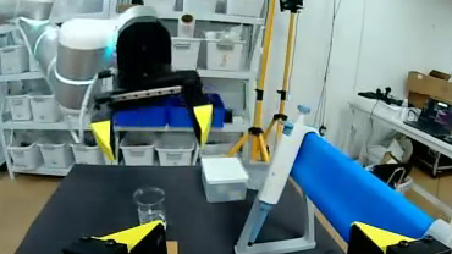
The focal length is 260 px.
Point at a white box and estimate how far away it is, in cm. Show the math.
Location: (226, 177)
Edges: (202, 179), (248, 179)
Span in the image = 248 - 202 = 46 px
True span ≈ 11.3 cm
Distance from the camera = focal length × true span / span in the image = 260 × 11.3 / 46 = 63.9 cm
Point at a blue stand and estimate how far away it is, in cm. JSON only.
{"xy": [358, 193], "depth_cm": 23.1}
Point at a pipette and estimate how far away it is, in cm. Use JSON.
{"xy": [277, 170], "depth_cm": 34.8}
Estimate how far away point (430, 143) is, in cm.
151.5
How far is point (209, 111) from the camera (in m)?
0.263
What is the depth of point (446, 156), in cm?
266.6
